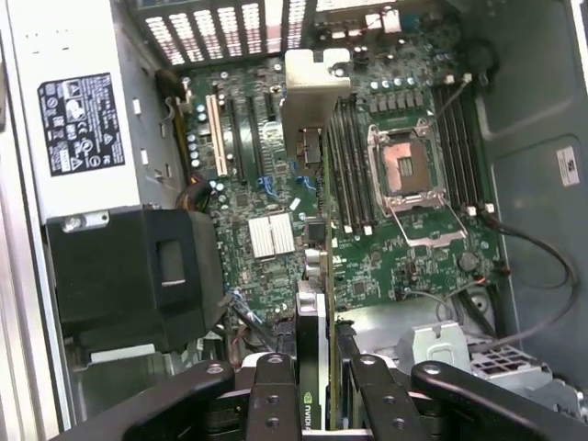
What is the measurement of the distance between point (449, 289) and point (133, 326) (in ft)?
1.05

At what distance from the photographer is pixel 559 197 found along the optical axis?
0.31 m

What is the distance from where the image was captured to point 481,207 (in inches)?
15.01

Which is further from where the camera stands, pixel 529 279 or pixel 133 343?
pixel 529 279

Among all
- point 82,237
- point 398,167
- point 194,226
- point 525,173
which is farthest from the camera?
point 398,167

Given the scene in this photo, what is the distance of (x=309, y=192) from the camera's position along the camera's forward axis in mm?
392

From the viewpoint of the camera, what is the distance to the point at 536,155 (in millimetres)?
328

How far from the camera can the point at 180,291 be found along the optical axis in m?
0.26

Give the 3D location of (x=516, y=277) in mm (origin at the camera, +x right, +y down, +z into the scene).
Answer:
(237, 56, 380)

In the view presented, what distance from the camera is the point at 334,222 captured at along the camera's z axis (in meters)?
0.39

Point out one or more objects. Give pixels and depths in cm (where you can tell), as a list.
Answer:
- open CPU socket (406, 169): 39.6 cm
- gpu (328, 249)
- bracket (312, 96)

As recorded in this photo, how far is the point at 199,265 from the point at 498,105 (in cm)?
33.9

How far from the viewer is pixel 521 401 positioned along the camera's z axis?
0.08m

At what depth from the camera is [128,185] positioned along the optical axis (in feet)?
0.80

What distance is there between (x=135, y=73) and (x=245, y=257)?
0.20 meters

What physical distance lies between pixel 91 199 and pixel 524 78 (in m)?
0.38

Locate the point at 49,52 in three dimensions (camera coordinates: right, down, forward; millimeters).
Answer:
(-165, -117, 242)

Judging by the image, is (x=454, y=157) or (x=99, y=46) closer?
(x=99, y=46)
